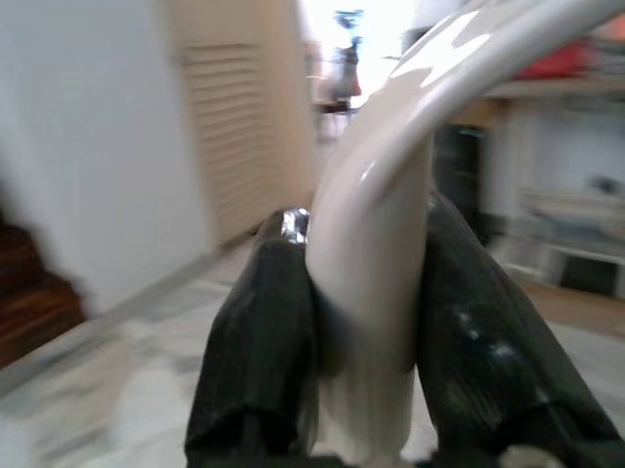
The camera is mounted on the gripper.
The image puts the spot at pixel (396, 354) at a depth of 70 millimetres.
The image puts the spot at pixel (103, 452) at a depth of 872 millimetres.
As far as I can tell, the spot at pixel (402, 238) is 59 millimetres from the camera.
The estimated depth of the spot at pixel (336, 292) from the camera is 63 millimetres.
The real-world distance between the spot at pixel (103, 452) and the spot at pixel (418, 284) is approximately 1061 millimetres.
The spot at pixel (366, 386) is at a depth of 74 millimetres.
